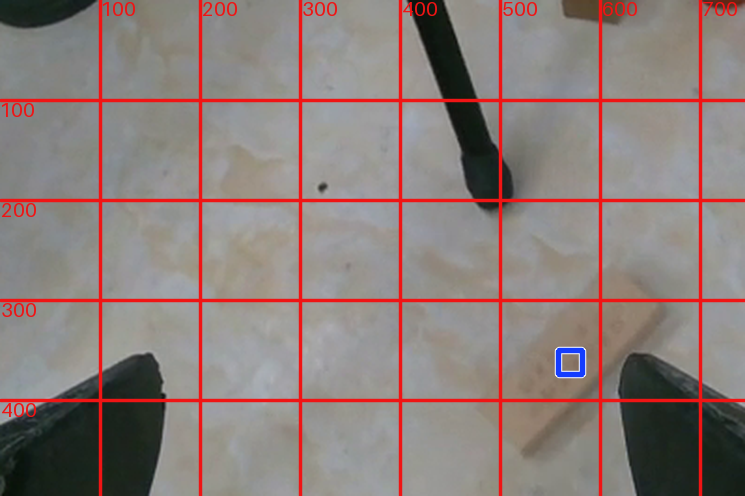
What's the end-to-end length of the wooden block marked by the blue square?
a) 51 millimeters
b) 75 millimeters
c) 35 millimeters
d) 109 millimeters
b
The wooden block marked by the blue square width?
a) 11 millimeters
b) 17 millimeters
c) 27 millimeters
c
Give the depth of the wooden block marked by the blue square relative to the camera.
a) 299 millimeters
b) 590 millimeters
a
